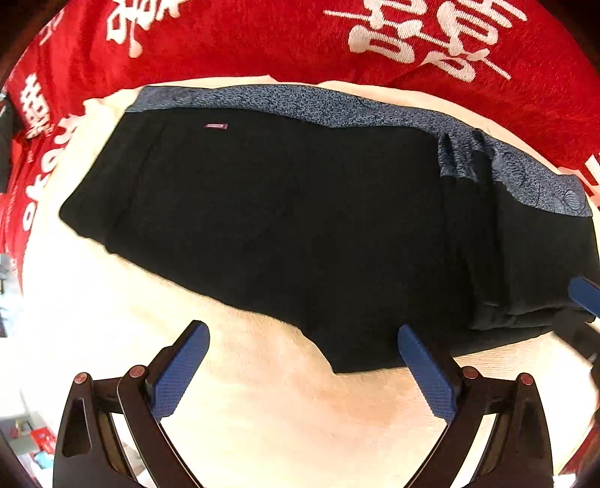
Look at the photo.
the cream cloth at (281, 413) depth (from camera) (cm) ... 15
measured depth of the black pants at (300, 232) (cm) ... 16
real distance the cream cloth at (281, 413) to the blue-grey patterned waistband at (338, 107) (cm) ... 26
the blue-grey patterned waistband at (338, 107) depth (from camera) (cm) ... 18
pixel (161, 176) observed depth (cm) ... 17
